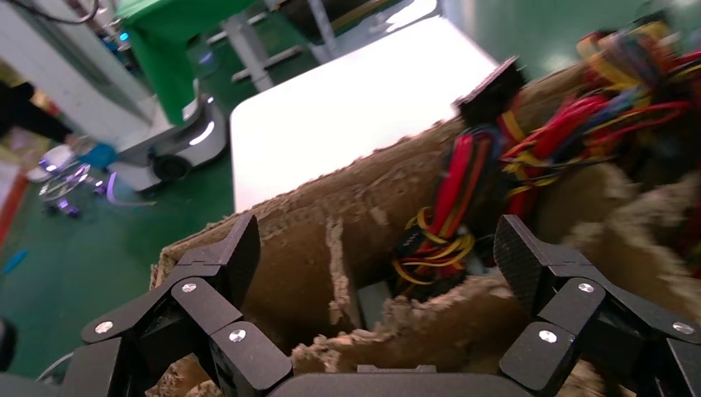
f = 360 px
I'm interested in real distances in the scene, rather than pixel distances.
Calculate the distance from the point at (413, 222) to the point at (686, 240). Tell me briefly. I get 17 cm.
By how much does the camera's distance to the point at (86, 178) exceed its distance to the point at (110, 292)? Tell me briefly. Close to 61 cm.
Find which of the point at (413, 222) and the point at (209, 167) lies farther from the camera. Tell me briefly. It's the point at (209, 167).
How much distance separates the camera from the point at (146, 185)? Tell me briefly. Roughly 194 cm from the viewpoint.
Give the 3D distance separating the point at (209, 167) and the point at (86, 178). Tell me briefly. roughly 96 cm
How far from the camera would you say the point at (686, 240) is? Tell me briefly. Approximately 21 cm.
